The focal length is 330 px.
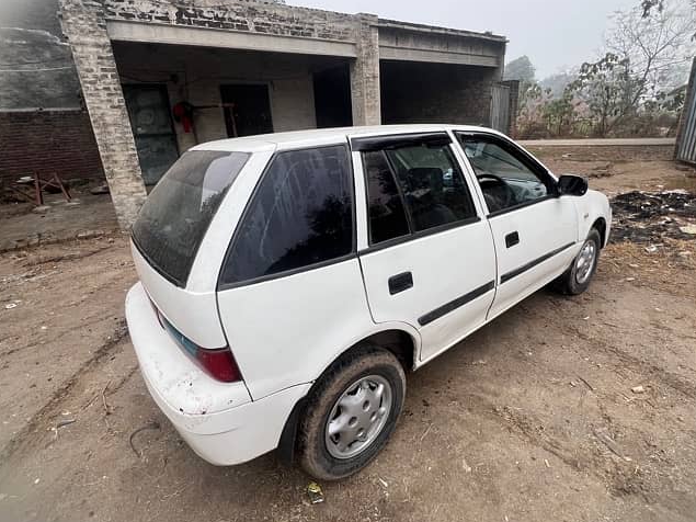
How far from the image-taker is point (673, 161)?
8.74 meters

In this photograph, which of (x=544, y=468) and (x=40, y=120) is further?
(x=40, y=120)

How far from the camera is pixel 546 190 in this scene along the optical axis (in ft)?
8.42

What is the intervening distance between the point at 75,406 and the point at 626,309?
4456 millimetres

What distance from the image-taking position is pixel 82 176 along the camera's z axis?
941cm

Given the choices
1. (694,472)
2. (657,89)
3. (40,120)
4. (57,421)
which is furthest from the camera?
(657,89)

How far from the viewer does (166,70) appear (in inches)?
315

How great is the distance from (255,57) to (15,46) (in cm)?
581

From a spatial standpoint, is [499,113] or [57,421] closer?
[57,421]

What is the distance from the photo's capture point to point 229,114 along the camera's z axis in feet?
29.5

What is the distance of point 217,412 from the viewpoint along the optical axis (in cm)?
129

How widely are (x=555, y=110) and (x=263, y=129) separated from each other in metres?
15.9

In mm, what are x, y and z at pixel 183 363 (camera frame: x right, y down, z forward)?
(-700, 428, 1451)

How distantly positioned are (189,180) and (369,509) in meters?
1.82

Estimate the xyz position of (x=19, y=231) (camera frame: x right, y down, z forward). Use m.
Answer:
(-5.94, -0.55, 5.92)

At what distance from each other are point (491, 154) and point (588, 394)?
1.70 metres

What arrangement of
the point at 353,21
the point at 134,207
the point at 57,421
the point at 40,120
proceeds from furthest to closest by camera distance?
the point at 40,120
the point at 353,21
the point at 134,207
the point at 57,421

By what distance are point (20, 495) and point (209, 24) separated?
20.5 feet

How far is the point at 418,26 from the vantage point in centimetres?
809

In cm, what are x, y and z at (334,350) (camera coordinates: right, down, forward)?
(-6, 38, 149)

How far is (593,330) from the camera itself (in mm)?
2831

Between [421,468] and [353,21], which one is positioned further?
[353,21]

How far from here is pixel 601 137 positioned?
16125mm
